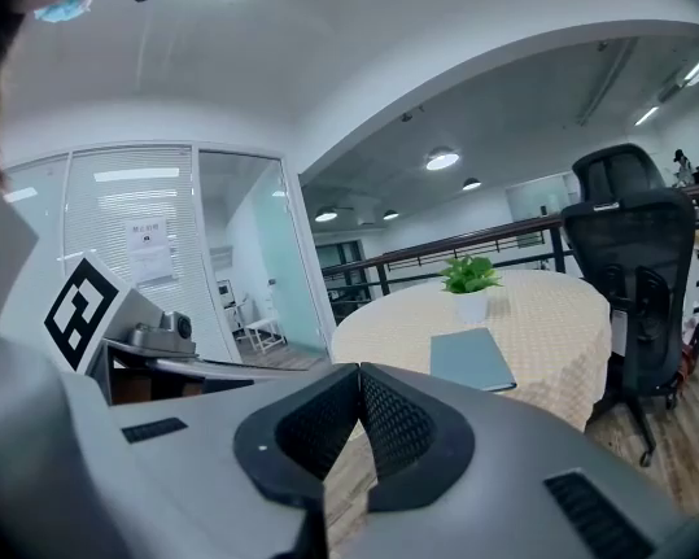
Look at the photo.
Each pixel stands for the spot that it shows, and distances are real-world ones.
Q: Straight-line distance, pixel (494, 293) to pixel (187, 368)? A rough figure will do. Use a full sentence.
A: The Euclidean distance from pixel (494, 293) to pixel (187, 368) measures 0.9 meters.
Q: Would pixel (318, 97) be farther from the viewpoint than pixel (494, 293)? True or false?
A: True
Q: need distance pixel (318, 344) to pixel (298, 149)
A rough figure will do. Use a full sentence.
A: In the real scene, pixel (318, 344) and pixel (298, 149) are separated by 2.3 meters, point to point.
Q: Camera distance of pixel (310, 304)? A rough figure will do. Use a full sentence.
A: From where the picture was taken, pixel (310, 304) is about 2.1 meters away.
Q: What margin of depth does pixel (318, 344) have over pixel (187, 368)? A rough figure will do. Use a full sentence.
A: The depth of pixel (318, 344) minus the depth of pixel (187, 368) comes out to 2.2 meters.
Q: Is pixel (298, 149) less than 3 meters from the camera? True or false?
A: True
